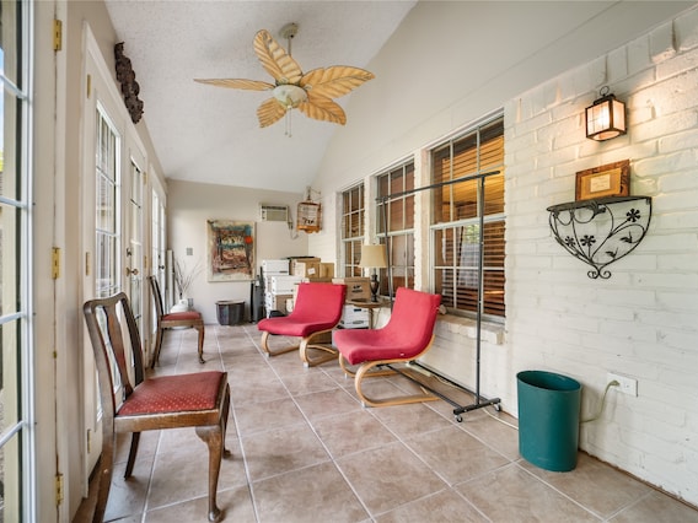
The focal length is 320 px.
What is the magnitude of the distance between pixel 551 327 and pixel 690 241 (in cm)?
81

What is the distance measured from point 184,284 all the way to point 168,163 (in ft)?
6.54

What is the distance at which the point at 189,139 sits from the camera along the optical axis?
14.2 ft

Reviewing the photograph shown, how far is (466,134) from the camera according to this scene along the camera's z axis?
2.84 m

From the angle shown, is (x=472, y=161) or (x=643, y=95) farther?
(x=472, y=161)

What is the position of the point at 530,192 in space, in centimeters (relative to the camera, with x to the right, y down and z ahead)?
(122, -47, 216)

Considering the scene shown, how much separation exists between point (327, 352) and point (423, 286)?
1.40 metres

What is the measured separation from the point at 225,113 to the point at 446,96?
8.86 ft

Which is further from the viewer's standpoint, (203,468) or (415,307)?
(415,307)

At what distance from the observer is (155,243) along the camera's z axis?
4.63 meters

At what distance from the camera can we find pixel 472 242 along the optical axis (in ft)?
9.32

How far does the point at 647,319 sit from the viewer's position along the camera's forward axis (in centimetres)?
159

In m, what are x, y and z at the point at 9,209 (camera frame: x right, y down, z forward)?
(-1.13, -0.17, 1.09)

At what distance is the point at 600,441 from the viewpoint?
1795 millimetres

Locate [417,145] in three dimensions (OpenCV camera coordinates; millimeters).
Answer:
(703, -1190, 3311)

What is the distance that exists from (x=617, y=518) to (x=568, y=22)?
260cm

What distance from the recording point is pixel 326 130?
5078 mm

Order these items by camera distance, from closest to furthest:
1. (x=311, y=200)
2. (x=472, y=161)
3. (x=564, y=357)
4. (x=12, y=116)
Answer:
(x=12, y=116)
(x=564, y=357)
(x=472, y=161)
(x=311, y=200)

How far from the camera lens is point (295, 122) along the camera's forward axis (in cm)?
476

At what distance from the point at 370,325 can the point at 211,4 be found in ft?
10.5

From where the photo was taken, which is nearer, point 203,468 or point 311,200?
point 203,468

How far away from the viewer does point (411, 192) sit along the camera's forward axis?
2909mm

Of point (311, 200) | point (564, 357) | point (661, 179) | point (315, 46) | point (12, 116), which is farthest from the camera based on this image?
point (311, 200)
